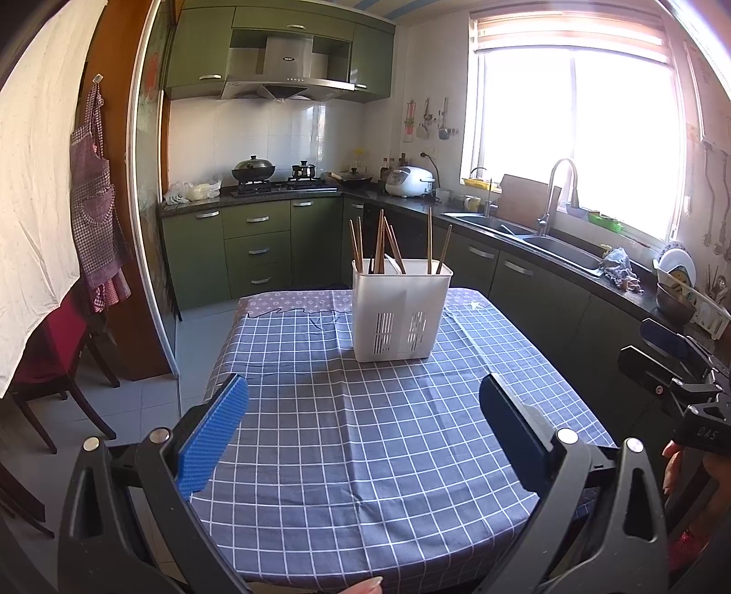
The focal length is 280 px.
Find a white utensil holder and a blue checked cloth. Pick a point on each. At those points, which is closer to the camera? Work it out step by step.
White utensil holder: at (397, 310), depth: about 40.9 cm
Blue checked cloth: at (354, 471), depth: about 27.7 cm
Depths: 27.7 < 40.9
Answer: blue checked cloth
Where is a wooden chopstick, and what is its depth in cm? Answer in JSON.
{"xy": [359, 269], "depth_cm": 41.3}
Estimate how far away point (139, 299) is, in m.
0.99
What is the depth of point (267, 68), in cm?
139.8
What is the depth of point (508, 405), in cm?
8.2
